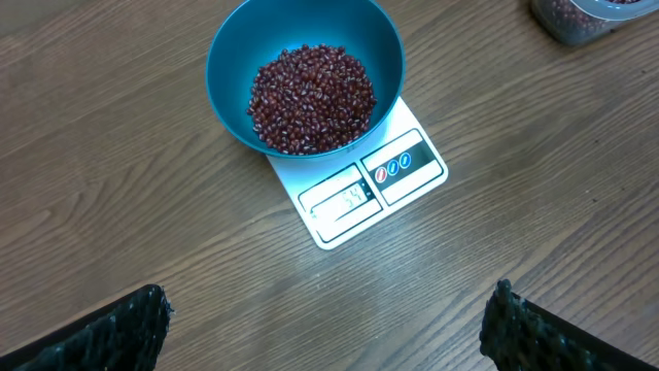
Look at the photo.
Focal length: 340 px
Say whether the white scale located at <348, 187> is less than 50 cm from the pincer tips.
yes

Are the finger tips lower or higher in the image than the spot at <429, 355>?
higher

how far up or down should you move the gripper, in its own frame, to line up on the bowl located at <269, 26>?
up: 7.0 cm

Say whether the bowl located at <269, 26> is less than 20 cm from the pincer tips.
no

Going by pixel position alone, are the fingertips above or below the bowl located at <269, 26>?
below

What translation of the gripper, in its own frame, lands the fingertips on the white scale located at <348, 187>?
right: 1.8 cm, down: 7.6 cm, forward: 23.1 cm

